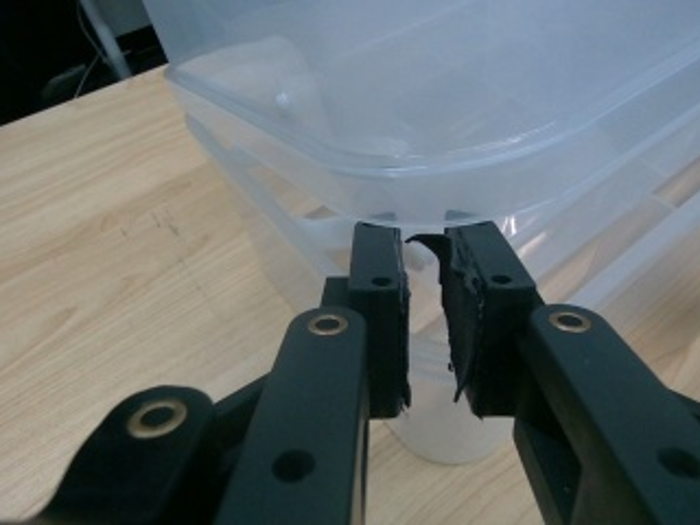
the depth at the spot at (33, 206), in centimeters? About 34 cm.
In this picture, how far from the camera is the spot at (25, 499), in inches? Roughly 8 in from the viewpoint.
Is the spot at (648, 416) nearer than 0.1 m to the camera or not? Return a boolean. True
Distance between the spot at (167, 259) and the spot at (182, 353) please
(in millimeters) About 71 mm apart.
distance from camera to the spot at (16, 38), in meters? Maybe 1.66 m.
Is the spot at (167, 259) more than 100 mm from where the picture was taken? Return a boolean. True
